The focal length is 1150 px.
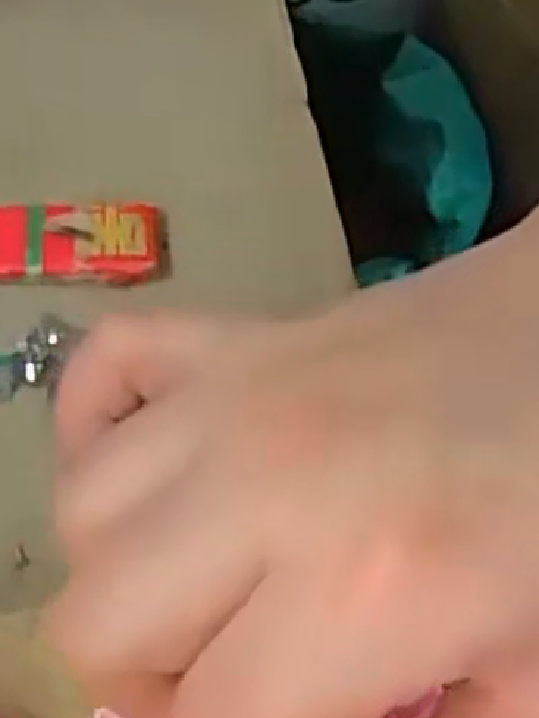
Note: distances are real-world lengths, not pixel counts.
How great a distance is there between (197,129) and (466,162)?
1.524ft

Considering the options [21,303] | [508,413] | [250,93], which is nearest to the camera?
[508,413]

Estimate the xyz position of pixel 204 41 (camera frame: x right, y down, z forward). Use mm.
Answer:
(-20, -92, 348)

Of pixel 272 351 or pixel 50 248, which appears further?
pixel 50 248

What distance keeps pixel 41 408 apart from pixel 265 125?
0.107 metres

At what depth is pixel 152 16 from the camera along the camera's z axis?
354 millimetres

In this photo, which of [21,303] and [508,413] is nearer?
[508,413]

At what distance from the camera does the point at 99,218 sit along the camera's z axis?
307 millimetres

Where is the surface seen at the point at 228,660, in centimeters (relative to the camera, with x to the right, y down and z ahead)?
(-0.5, 4.1, 15.4)

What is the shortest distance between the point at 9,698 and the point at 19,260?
0.132 meters

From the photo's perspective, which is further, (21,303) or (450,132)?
(450,132)

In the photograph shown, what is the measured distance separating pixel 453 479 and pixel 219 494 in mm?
33

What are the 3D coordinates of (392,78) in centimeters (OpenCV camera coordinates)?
(7.9, -18.2, 78.8)

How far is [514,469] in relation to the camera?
0.503 feet

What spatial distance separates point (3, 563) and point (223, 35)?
17.1cm

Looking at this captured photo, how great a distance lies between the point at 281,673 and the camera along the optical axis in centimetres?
15.1

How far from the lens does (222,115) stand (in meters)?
0.337

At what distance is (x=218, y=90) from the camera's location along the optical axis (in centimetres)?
34.0

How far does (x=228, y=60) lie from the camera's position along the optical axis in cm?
34.4

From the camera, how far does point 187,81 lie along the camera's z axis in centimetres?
34.4

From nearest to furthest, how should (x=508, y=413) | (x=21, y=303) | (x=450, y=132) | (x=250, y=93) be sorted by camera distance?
(x=508, y=413) → (x=21, y=303) → (x=250, y=93) → (x=450, y=132)

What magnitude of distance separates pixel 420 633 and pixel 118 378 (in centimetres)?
6.7

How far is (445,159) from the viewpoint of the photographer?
767mm
